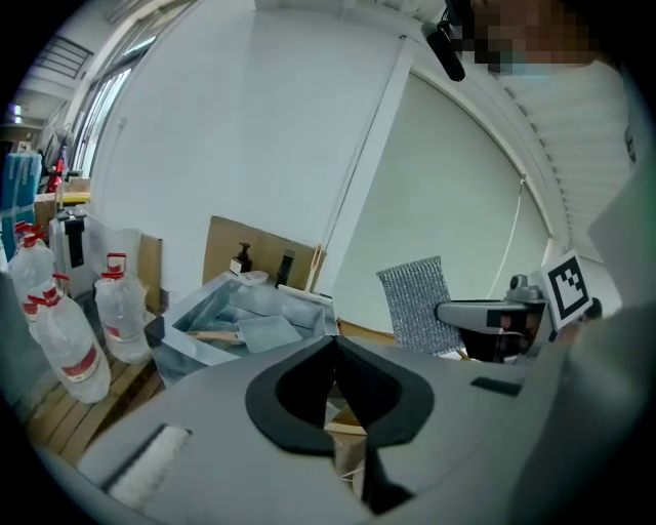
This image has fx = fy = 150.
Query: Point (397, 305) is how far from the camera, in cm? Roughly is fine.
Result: Around 19 cm.
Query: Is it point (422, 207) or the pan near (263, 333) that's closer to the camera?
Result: The pan near (263, 333) is in front.
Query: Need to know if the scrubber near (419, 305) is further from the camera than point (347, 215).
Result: no
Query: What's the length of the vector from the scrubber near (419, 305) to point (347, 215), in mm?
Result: They're about 614 mm apart.
